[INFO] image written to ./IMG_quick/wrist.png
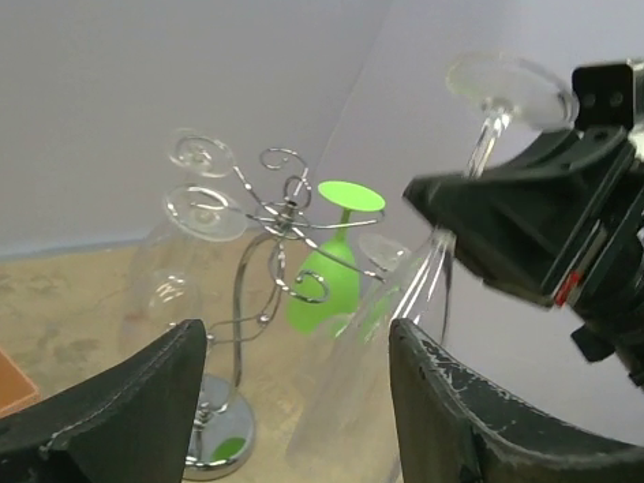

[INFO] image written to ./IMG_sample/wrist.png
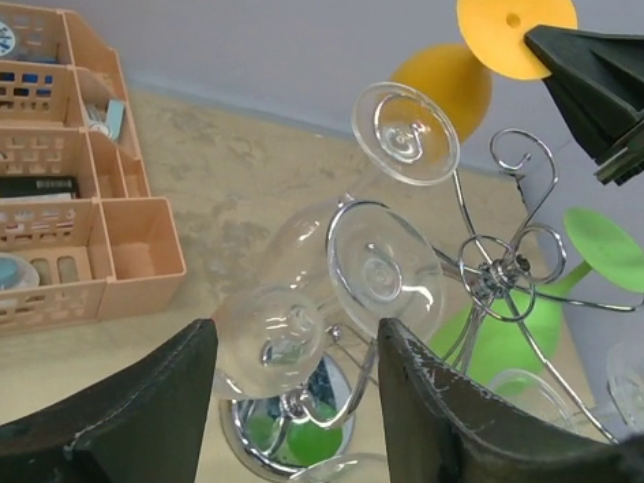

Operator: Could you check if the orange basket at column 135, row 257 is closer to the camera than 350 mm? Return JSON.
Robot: {"answer": false}
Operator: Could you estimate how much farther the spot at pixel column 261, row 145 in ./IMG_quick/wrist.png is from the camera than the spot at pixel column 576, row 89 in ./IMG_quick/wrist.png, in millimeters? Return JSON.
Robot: {"answer_mm": 689}
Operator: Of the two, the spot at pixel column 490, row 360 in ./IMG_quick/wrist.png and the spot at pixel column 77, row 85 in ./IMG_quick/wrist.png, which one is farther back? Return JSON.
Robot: {"answer": "spot at pixel column 490, row 360 in ./IMG_quick/wrist.png"}
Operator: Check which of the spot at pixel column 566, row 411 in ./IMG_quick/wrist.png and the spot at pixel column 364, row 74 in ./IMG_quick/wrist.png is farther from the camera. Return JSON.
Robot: {"answer": "spot at pixel column 364, row 74 in ./IMG_quick/wrist.png"}
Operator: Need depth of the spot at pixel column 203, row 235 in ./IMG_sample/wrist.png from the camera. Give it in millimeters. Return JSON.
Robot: {"answer_mm": 616}
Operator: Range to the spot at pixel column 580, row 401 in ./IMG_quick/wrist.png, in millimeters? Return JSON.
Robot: {"answer_mm": 819}
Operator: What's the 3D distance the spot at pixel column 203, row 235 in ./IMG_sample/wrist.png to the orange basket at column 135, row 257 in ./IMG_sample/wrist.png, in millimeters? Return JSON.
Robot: {"answer_mm": 85}
